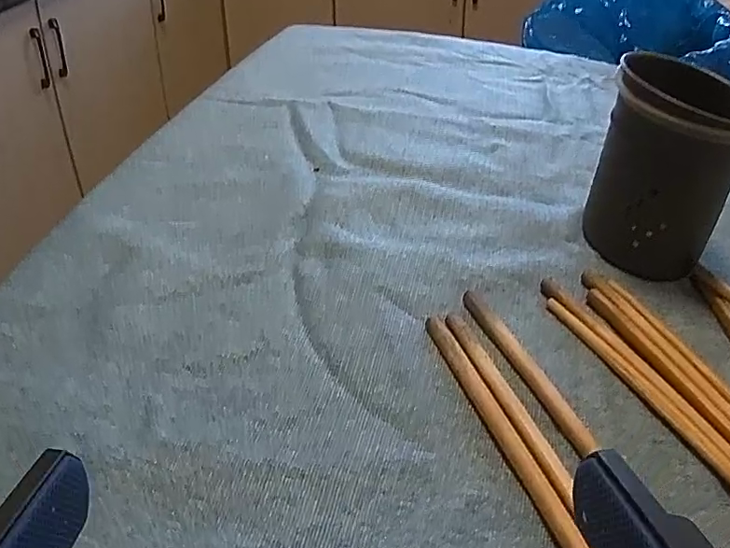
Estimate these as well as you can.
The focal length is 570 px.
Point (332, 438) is 0.0 cm above the tabletop.
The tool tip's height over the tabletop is 6.6 cm.
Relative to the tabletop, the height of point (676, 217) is 4.1 cm.
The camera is 17.8 cm above the tabletop.
